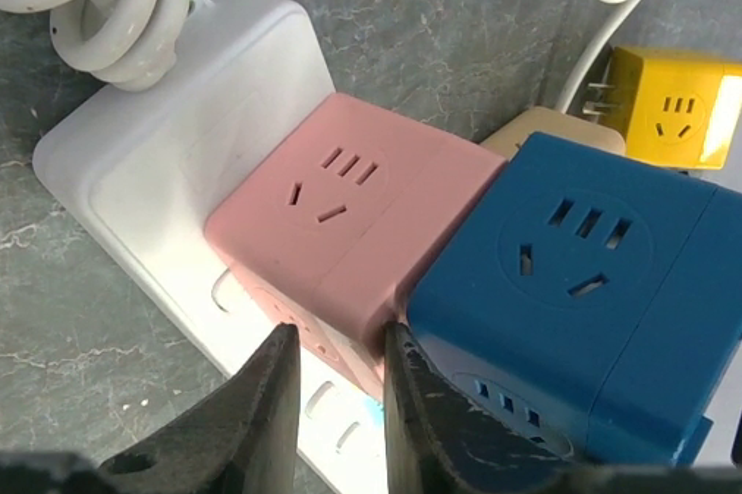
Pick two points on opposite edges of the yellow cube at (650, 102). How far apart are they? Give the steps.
True span: about 7.9 cm
Edges: (599, 91), (737, 123)
Span in pixels = sqrt((737 - 599)^2 + (123 - 91)^2) = 142 px
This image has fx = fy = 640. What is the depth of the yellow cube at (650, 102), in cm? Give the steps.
Depth = focal length * true span / span in pixels = 640 * 7.9 / 142 = 35.6 cm
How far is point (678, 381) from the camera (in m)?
0.12
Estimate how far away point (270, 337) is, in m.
0.13
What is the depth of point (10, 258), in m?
0.17
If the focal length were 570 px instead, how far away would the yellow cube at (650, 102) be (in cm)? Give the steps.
Depth = focal length * true span / span in pixels = 570 * 7.9 / 142 = 31.7 cm
